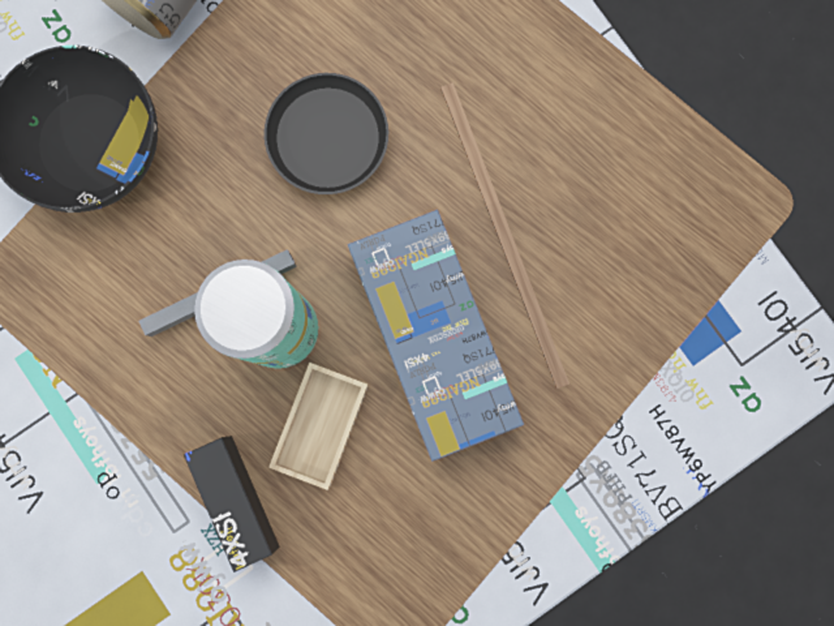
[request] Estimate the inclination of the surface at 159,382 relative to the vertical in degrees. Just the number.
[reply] 90
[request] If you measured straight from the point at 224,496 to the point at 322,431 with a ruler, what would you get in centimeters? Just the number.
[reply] 7.7
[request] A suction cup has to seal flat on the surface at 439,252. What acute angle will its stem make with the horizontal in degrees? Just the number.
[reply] 90
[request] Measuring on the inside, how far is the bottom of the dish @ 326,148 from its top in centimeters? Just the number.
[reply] 1.0
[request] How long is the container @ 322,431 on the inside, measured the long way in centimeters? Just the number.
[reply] 6.6
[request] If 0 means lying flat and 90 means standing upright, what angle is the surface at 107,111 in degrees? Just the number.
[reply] 0
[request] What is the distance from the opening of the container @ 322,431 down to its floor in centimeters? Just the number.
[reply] 1.3
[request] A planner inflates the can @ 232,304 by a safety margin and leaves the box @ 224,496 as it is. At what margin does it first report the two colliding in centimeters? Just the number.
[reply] 5.1
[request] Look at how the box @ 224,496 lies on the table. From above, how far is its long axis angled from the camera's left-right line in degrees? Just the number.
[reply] 65
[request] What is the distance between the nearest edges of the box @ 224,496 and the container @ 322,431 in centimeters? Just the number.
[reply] 1.6
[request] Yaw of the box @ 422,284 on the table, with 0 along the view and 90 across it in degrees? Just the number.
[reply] 22
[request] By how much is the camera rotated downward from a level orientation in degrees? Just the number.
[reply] 84
